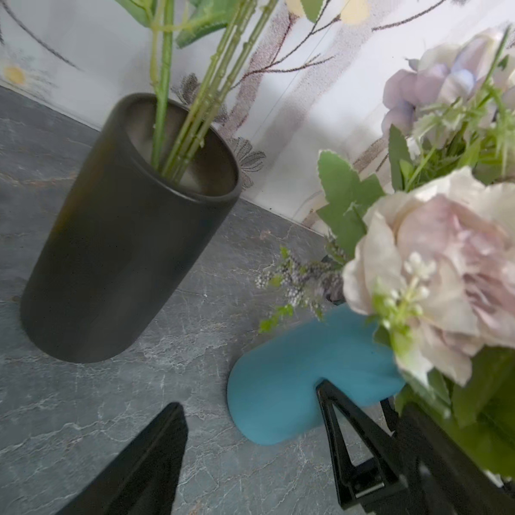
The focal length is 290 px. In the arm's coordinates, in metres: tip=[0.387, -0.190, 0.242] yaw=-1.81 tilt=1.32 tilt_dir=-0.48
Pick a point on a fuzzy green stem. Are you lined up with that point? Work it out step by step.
Fuzzy green stem: pixel (160, 90)
Spot straight below the gripper: (92, 490)
Gap right in the image ≈ -0.083 m, ignoring height (the point only appears right of the landing spot because of the viewpoint)
Gap up in the image ≈ 0.132 m
Image right, in the arm's axes = (cos(yaw), sin(yaw)) = (cos(-1.81), sin(-1.81)) = (-0.237, -0.972)
Image up, in the arm's axes = (-sin(yaw), cos(yaw)) = (0.972, -0.237)
Move = gap right × image right + gap up × image up = -0.083 × (-0.237, -0.972) + 0.132 × (0.972, -0.237) = (0.148, 0.049) m
Target = tip + move = (0.387, -0.190) + (0.148, 0.049) = (0.535, -0.141) m
Length of the move = √(0.148² + 0.049²) = 0.156 m
Lined up (within 0.02 m)? 0.156 ≥ 0.02, so no
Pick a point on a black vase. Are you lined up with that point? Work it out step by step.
Black vase: pixel (134, 228)
Spot straight below the gripper: (92, 490)
Gap right in the image ≈ -0.063 m, ignoring height (the point only appears right of the landing spot because of the viewpoint)
Gap up in the image ≈ 0.082 m
Image right, in the arm's axes = (cos(yaw), sin(yaw)) = (cos(-1.81), sin(-1.81)) = (-0.237, -0.972)
Image up, in the arm's axes = (-sin(yaw), cos(yaw)) = (0.972, -0.237)
Move = gap right × image right + gap up × image up = -0.063 × (-0.237, -0.972) + 0.082 × (0.972, -0.237) = (0.095, 0.042) m
Target = tip + move = (0.387, -0.190) + (0.095, 0.042) = (0.482, -0.148) m
Length of the move = √(0.095² + 0.042²) = 0.104 m
Lined up (within 0.02 m)? 0.104 ≥ 0.02, so no
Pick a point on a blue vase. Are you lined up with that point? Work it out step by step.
Blue vase: pixel (329, 349)
Spot straight below the gripper: (92, 490)
Gap right in the image ≈ 0.094 m
Gap up in the image ≈ 0.074 m
Image right, in the arm's axes = (cos(yaw), sin(yaw)) = (cos(-1.81), sin(-1.81)) = (-0.237, -0.972)
Image up, in the arm's axes = (-sin(yaw), cos(yaw)) = (0.972, -0.237)
Move = gap right × image right + gap up × image up = 0.094 × (-0.237, -0.972) + 0.074 × (0.972, -0.237) = (0.050, -0.109) m
Target = tip + move = (0.387, -0.190) + (0.050, -0.109) = (0.437, -0.299) m
Length of the move = √(0.050² + (-0.109)²) = 0.120 m
Lined up (within 0.02 m)? 0.120 ≥ 0.02, so no
